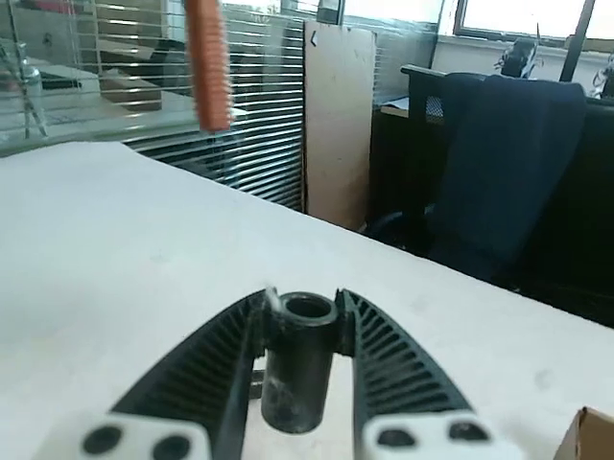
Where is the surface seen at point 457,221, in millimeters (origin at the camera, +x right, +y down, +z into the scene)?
(220, -13, 674)

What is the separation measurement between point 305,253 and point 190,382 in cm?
37.6

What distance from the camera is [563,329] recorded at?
0.402 m

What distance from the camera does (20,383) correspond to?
26.8 cm

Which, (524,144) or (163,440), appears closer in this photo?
(163,440)

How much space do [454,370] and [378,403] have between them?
0.275 m

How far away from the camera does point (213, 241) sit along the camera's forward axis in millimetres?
464

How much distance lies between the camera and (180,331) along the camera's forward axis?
333mm

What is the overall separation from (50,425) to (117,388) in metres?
0.041

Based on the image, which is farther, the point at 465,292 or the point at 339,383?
the point at 465,292

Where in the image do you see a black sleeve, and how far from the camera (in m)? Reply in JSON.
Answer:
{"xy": [299, 368], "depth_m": 0.121}

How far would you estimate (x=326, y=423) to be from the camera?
27.6 cm

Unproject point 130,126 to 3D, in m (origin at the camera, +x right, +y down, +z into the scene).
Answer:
(-0.417, -0.233, 0.979)

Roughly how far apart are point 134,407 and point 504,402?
0.298 m

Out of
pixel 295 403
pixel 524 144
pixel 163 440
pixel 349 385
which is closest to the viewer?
pixel 163 440

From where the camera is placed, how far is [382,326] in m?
0.111

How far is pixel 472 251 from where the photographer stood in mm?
684

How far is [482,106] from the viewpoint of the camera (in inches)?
24.04
